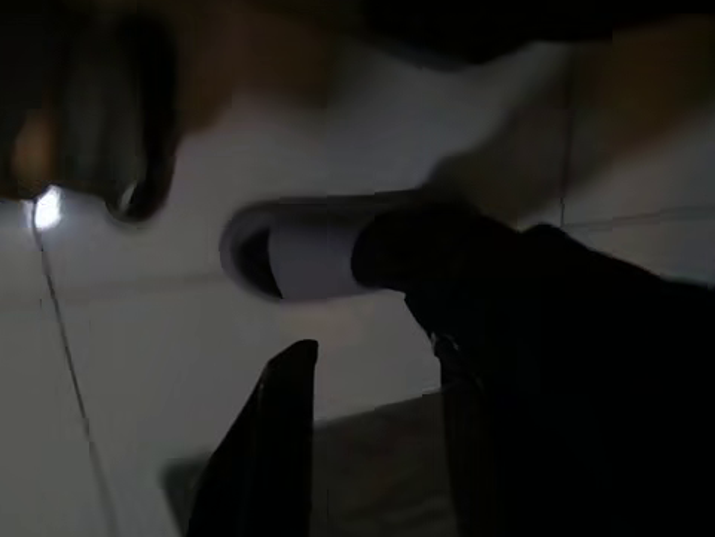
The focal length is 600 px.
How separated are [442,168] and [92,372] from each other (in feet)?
1.345

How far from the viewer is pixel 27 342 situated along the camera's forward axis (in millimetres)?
575

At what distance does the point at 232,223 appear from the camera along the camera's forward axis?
57.6 centimetres

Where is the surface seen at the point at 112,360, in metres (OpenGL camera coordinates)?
(-0.249, -0.093, -0.598)

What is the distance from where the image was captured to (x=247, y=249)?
0.577 m

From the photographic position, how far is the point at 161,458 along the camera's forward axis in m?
0.646

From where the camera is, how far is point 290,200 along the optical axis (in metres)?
0.582

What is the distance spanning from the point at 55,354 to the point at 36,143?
1.358 ft

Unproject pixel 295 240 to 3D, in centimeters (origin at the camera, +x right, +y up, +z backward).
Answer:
(-5.8, 2.7, -55.8)

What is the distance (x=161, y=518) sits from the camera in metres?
0.673

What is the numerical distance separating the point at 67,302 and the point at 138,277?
0.074m

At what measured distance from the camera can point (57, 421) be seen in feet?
1.988

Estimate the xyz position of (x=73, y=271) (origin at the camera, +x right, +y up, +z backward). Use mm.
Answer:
(-272, -3, -562)

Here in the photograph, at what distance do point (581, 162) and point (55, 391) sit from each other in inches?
23.63

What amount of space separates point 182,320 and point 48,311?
0.128m

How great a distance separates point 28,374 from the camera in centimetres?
58.5

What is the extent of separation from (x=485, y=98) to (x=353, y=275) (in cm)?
22.4

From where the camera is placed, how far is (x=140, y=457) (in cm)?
64.1
